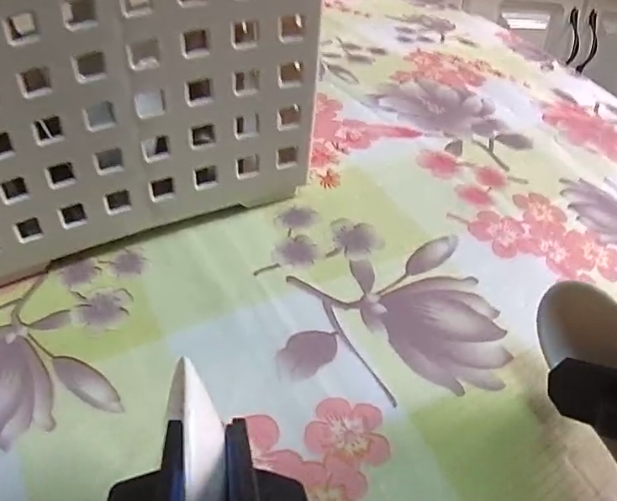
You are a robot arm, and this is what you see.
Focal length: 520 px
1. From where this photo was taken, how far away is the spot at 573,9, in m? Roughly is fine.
0.68 meters
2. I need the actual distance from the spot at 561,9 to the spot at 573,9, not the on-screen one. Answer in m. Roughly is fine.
0.04 meters
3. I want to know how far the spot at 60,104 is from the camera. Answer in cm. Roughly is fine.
14 centimeters
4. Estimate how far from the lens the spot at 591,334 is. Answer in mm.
139 millimeters
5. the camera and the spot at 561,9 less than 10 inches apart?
No
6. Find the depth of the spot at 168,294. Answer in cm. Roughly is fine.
18 centimeters
